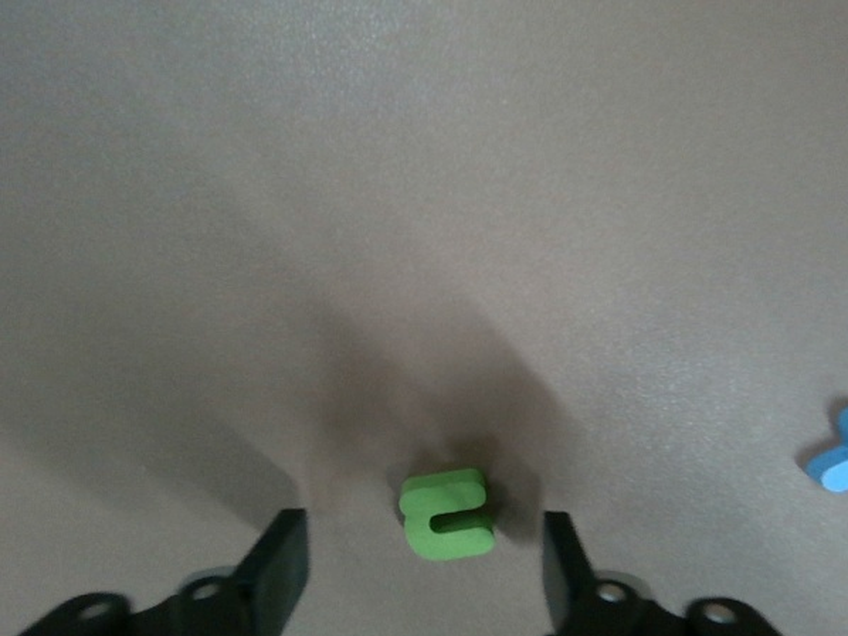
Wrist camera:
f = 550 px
planar fingertip move to the small green letter at x=445, y=514 (inches): right 0.3 and up 0.5
